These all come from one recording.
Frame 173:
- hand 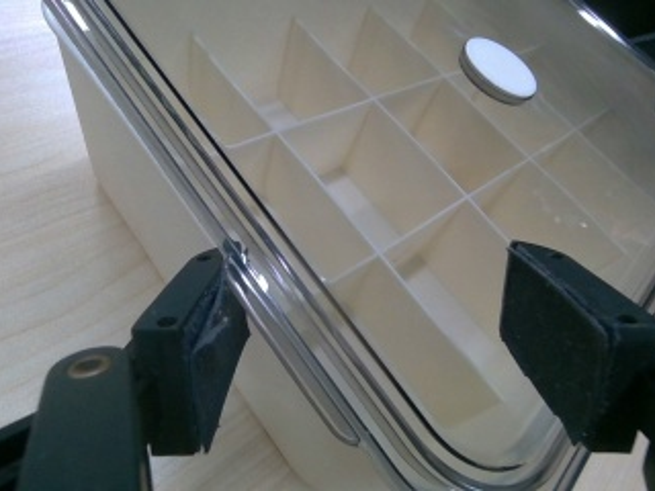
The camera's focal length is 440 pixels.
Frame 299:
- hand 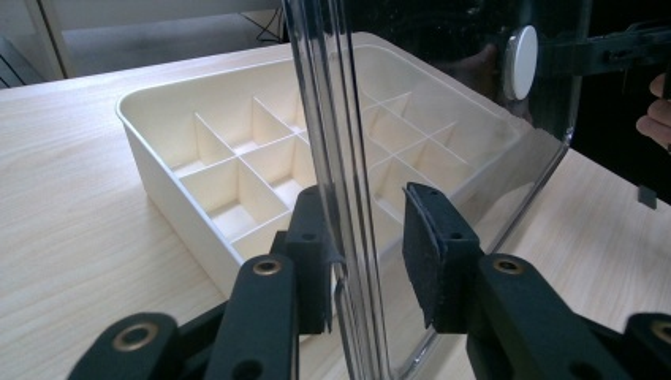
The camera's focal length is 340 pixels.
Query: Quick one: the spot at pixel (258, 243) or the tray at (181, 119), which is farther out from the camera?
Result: the tray at (181, 119)
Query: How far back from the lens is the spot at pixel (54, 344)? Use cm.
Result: 18.6 cm
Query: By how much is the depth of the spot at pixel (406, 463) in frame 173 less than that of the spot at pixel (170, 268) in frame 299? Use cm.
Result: 15.8 cm
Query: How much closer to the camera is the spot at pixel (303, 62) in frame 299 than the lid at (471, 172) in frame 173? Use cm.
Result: 17.2 cm
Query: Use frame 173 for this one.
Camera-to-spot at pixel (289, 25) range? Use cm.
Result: 22.2 cm
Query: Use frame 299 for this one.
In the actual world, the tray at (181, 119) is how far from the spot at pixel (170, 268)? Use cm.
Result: 11.7 cm
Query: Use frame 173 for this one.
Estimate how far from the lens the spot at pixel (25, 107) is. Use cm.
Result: 19.9 cm
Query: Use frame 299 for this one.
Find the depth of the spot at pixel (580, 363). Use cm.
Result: 4.6 cm
